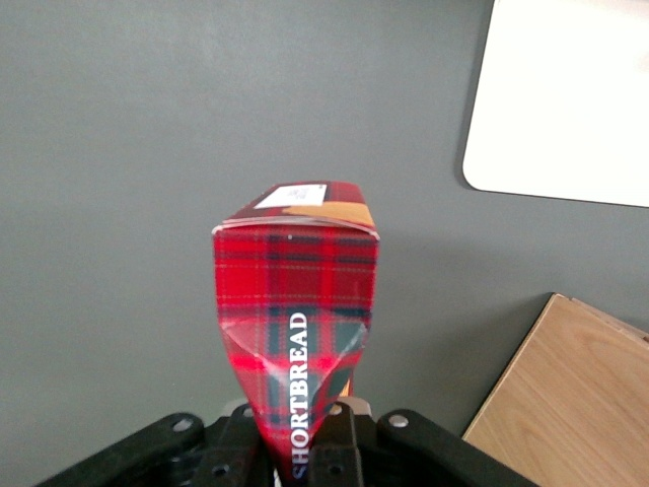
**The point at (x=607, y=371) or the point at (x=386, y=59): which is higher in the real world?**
the point at (x=607, y=371)

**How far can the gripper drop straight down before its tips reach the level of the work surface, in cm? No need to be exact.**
around 41 cm

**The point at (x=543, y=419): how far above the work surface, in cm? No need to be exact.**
around 11 cm

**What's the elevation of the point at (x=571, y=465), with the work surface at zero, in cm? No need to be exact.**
around 17 cm

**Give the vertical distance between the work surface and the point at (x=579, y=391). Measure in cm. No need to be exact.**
around 13 cm

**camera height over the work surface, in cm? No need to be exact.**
around 55 cm

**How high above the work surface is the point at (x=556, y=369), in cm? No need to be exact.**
around 8 cm

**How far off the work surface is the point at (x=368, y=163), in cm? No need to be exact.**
around 0 cm

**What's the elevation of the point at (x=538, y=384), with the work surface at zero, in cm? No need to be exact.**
around 7 cm

